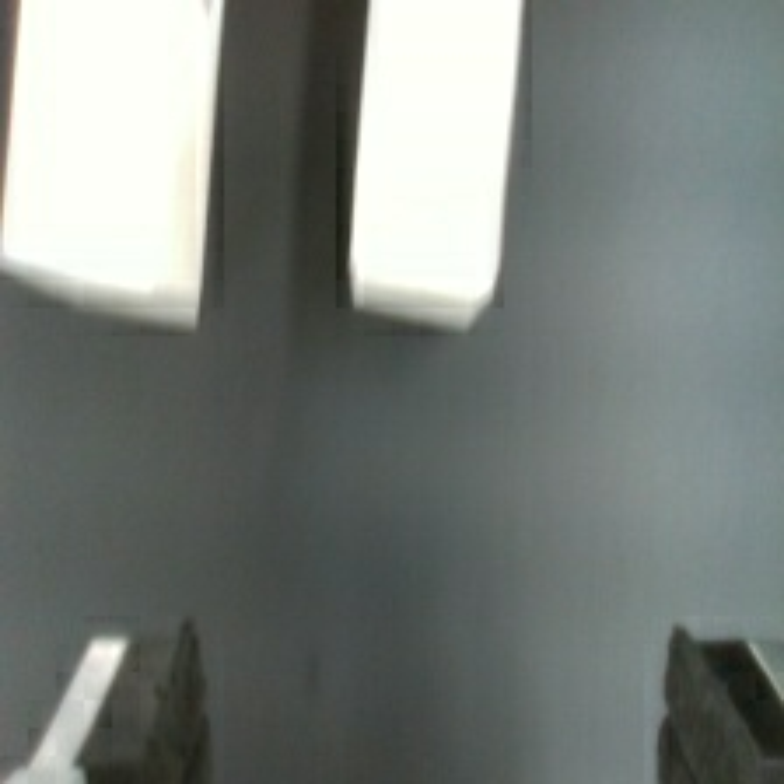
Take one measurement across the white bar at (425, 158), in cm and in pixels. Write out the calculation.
Real size ≈ 3.0 cm
Edge pixels: (357, 153), (507, 166)
Size in pixels = sqrt((507 - 357)^2 + (166 - 153)^2) = 151 px
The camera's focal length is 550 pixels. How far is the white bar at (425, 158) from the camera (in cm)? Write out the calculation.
Depth = focal length * real size / size in pixels = 550 * 3.0 / 151 = 10.9 cm
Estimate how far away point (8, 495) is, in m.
0.136
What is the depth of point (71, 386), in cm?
13.7
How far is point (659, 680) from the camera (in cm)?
14.3
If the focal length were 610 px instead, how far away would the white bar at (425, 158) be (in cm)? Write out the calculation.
Depth = focal length * real size / size in pixels = 610 * 3.0 / 151 = 12.1 cm
